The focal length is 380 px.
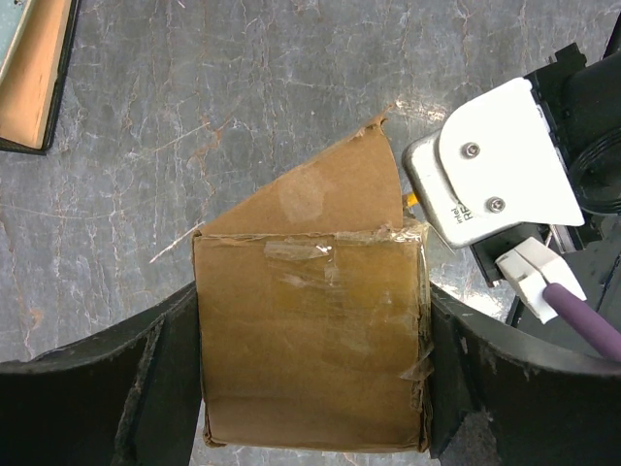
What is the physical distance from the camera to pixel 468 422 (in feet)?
0.281

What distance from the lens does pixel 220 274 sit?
113 mm

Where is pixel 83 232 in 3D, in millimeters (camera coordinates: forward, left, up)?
(362, 223, 2)

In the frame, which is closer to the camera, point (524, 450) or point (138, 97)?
point (524, 450)

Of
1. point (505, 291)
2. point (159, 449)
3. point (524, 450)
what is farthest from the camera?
point (505, 291)

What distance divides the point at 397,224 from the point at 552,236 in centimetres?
6.3

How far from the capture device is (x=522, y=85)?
0.388 feet

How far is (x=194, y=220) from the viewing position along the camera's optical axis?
35.2 centimetres

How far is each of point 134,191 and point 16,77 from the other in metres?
0.137

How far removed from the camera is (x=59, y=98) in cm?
34.3

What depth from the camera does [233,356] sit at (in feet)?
0.373

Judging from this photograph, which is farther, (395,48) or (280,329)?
(395,48)

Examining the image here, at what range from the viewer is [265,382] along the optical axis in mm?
113

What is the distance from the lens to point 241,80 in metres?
0.331

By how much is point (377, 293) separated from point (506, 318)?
11.25 inches

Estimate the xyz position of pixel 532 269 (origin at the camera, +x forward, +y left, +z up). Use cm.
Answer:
(11.2, -6.4, -1.0)

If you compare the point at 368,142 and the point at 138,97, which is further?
the point at 138,97

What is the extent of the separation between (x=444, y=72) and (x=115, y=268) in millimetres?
348

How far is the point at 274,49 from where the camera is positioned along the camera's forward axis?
1.069 feet

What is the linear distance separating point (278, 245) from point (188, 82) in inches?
11.16

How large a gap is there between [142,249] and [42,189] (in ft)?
0.367

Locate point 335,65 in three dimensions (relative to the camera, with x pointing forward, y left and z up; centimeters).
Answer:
(32.4, -1.6, 14.4)

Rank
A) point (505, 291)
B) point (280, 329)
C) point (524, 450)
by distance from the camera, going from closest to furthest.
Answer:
point (524, 450) < point (280, 329) < point (505, 291)
